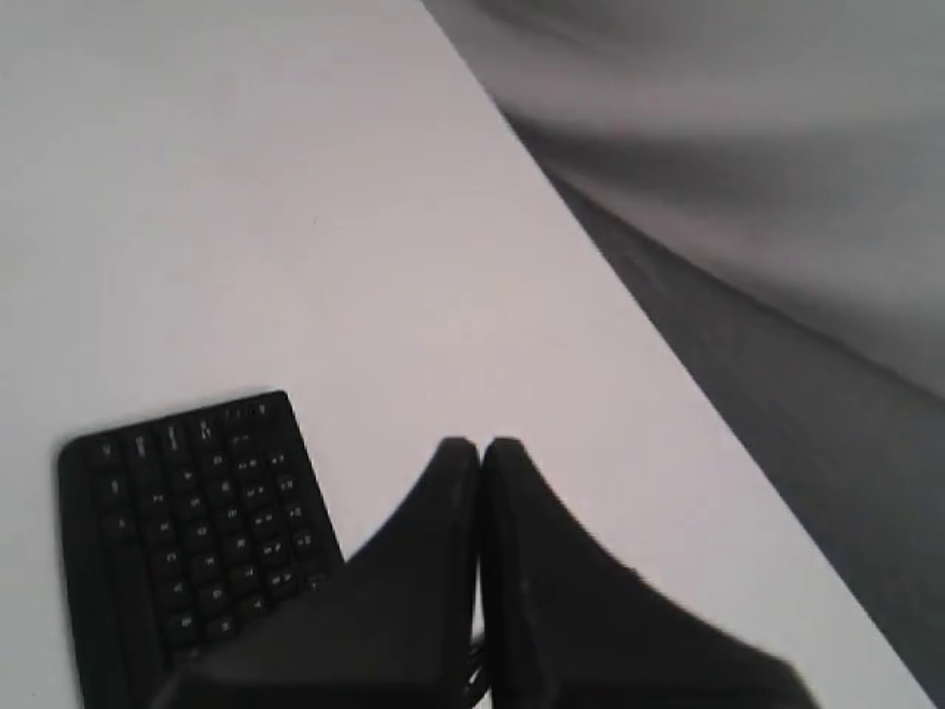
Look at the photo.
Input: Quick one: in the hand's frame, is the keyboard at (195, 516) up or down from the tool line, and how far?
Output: 193 mm down.
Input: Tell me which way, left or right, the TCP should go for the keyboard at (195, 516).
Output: left
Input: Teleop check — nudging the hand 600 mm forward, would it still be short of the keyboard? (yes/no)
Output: No.
